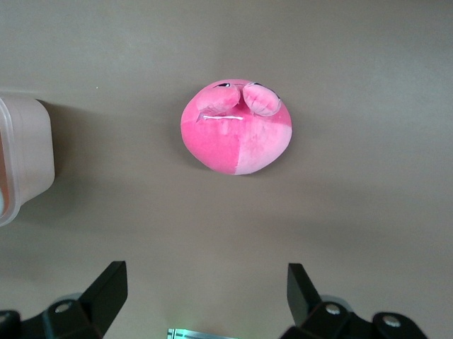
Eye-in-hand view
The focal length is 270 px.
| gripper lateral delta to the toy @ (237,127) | Right: 1.1 inches |
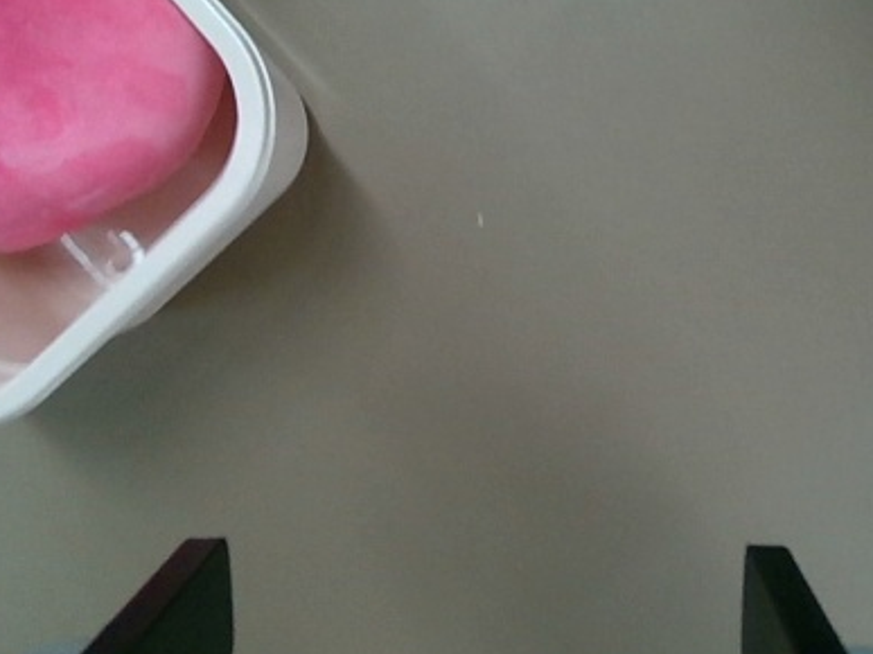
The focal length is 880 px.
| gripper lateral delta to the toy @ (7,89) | Left: 9.1 inches |
